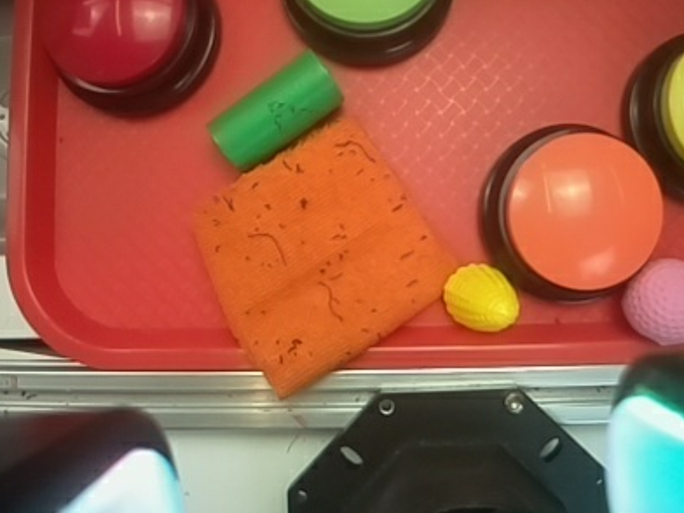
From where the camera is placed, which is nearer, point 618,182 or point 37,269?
point 618,182

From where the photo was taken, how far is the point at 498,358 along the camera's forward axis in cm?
26.9

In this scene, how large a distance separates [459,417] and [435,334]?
0.04 meters

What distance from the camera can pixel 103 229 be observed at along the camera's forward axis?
29.4cm

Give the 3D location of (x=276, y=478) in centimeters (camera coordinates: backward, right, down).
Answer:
(-28.4, -3.2, 10.8)

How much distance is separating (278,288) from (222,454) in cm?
8.9

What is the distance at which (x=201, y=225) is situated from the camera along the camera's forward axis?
0.27 m

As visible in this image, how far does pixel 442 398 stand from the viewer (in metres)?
0.26

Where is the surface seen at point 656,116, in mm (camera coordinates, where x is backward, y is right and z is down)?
(-253, 147, -66)

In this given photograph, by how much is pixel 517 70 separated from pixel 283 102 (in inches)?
4.66

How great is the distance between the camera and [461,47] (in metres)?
0.28

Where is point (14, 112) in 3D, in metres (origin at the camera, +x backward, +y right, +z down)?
(-0.284, -0.159, -0.070)

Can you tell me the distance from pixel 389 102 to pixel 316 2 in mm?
59

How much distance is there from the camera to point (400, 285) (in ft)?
0.88

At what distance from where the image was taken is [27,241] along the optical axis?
11.16 inches

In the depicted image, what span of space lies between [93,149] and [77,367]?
108mm

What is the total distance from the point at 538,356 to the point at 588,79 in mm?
142

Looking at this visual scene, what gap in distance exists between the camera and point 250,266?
10.47 inches

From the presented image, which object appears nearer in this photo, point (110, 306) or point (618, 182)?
point (618, 182)

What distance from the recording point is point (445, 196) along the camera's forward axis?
0.28m
